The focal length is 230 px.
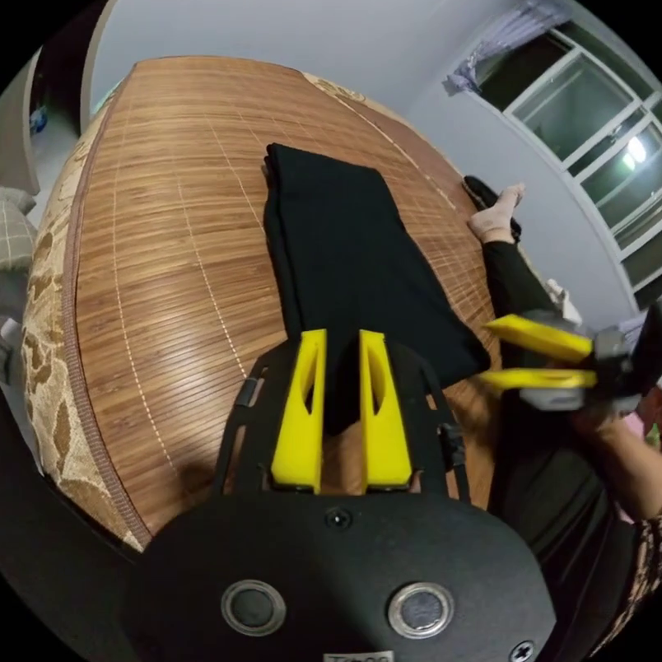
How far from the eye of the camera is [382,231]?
292 millimetres

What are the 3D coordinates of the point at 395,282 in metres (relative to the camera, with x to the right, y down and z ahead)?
(0.075, -0.057, 0.263)

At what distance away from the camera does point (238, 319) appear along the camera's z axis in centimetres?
17.5

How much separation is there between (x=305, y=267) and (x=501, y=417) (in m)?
0.388

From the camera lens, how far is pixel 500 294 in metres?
0.451

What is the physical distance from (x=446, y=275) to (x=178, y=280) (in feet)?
1.326

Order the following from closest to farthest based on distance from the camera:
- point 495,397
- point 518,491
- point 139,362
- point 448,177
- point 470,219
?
point 139,362
point 518,491
point 495,397
point 470,219
point 448,177

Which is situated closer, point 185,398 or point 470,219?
point 185,398

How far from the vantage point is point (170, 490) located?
10.4 centimetres

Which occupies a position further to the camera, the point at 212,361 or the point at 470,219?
the point at 470,219

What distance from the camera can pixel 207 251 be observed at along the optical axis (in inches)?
7.30

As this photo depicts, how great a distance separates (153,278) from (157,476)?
0.144 m

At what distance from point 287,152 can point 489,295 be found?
1.676 ft

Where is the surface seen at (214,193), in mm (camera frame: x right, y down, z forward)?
(-131, -154, 216)

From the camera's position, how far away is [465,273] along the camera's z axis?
1.429ft

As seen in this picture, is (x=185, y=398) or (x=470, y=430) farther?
(x=470, y=430)

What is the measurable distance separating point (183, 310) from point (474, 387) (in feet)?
1.194

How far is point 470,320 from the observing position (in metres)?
0.366

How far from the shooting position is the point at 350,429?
7.16 inches

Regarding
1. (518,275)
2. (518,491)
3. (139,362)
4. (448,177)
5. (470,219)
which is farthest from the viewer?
(448,177)

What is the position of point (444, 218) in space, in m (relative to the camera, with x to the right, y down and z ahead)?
(0.287, -0.289, 0.513)

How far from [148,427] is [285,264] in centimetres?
17.1

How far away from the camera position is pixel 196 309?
16.1 cm
